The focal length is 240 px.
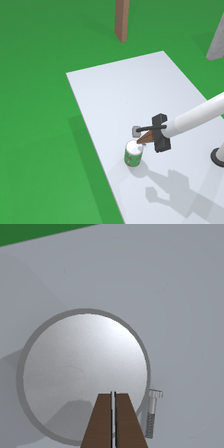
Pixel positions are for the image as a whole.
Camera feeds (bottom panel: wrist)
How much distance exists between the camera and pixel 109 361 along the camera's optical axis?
5.10 inches

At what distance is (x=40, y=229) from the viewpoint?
860mm

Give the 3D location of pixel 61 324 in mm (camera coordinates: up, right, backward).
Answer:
(6, -27, -125)

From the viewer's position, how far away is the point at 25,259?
0.23 m

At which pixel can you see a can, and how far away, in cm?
(79, 370), 12.5 cm

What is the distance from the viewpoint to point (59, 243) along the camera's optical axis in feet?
0.79

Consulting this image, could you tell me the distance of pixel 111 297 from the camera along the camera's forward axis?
24.8cm

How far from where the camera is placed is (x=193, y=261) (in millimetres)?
277

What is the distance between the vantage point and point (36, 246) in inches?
9.19

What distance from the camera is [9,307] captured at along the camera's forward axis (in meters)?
0.22

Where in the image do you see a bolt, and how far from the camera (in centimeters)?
(151,411), 23.5 centimeters
